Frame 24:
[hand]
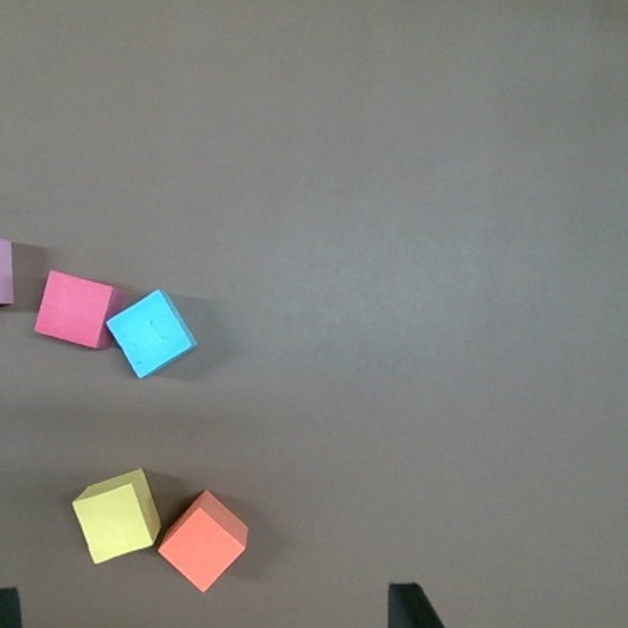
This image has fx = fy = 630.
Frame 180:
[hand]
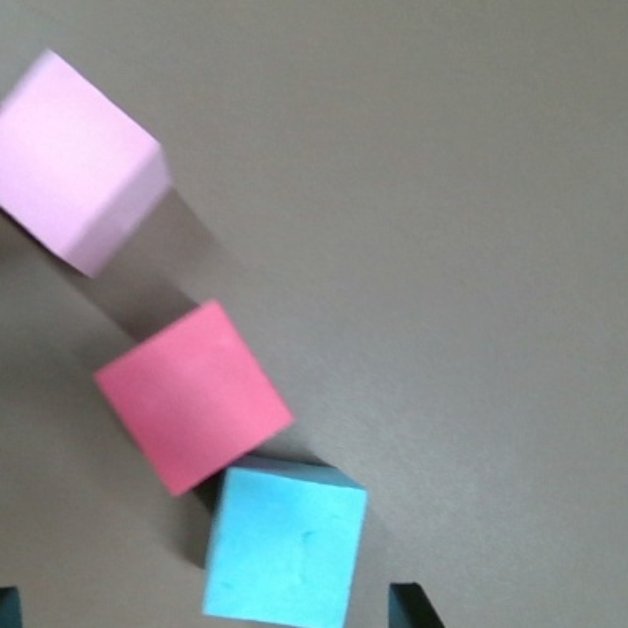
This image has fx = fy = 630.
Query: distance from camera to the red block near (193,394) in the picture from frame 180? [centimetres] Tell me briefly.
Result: 25.5cm or so.
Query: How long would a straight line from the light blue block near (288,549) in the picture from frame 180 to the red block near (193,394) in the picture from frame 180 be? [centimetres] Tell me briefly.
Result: About 7.5cm.
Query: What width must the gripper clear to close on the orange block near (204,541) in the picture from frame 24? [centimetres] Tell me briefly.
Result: roughly 7.6cm
